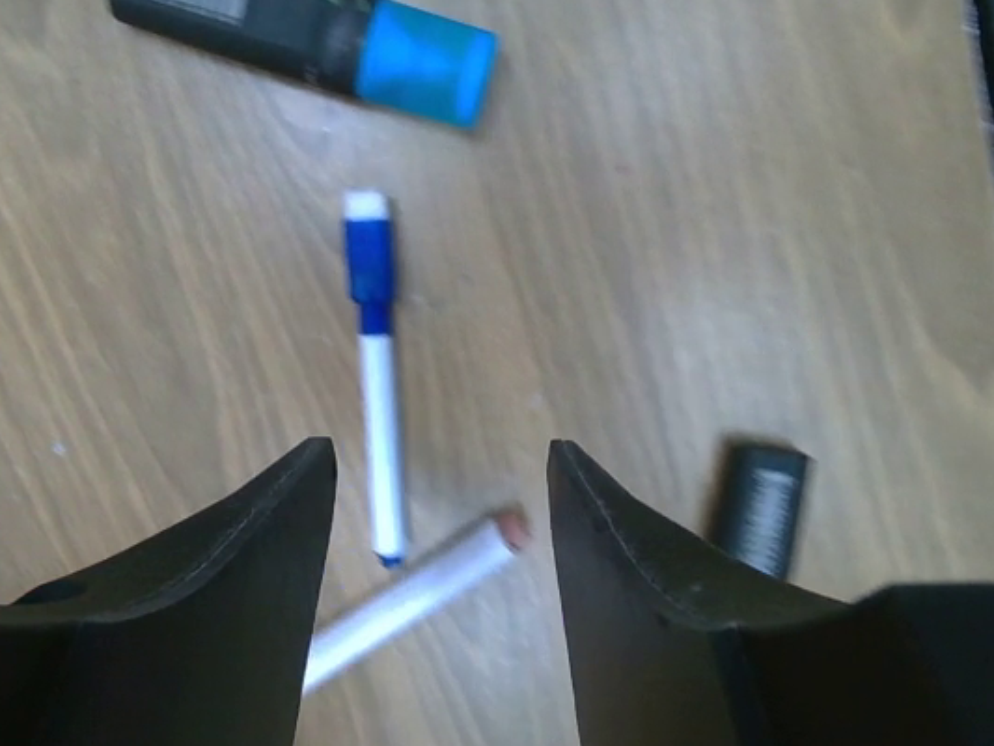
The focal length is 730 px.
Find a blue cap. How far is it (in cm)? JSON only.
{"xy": [424, 62], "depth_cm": 19.1}
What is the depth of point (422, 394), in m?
0.222
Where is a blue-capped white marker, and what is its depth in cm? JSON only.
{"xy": [366, 209], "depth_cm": 20.4}
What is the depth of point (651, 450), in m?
0.223
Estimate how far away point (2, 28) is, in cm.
20.7
